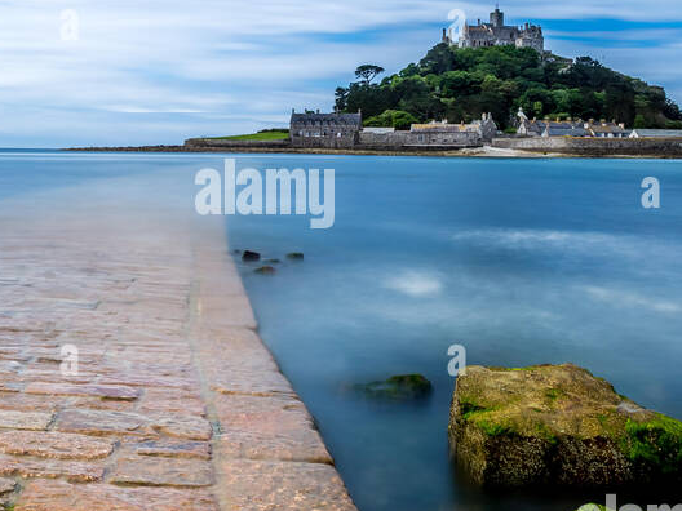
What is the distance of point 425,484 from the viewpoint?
187 inches

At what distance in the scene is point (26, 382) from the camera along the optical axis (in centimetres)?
481

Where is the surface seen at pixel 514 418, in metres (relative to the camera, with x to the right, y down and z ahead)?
(0.95, 0.92, 4.66)

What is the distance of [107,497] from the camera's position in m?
3.31

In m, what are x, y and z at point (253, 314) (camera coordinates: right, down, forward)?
(-0.90, 0.59, 8.12)

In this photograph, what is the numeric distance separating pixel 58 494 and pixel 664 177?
70.3 meters

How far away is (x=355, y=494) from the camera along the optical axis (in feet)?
15.1

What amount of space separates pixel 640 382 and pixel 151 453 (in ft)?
16.6

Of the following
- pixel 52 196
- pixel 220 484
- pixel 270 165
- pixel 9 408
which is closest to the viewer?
pixel 220 484

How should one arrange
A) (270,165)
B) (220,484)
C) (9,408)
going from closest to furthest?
1. (220,484)
2. (9,408)
3. (270,165)

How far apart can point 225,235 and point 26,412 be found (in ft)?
41.8

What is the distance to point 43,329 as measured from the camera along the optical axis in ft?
20.6

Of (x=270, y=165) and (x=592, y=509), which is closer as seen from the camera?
(x=592, y=509)

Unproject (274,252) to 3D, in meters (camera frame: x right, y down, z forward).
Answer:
(-1.25, -0.05, 14.75)

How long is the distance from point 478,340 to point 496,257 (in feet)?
24.2

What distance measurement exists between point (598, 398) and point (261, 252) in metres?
10.2

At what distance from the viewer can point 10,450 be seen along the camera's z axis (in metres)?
3.71

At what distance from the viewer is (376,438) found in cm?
550

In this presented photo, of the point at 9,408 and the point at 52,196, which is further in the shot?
the point at 52,196

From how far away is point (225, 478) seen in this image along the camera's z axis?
3672mm

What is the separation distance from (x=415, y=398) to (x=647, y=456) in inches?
78.3

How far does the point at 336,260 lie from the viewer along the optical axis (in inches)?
557
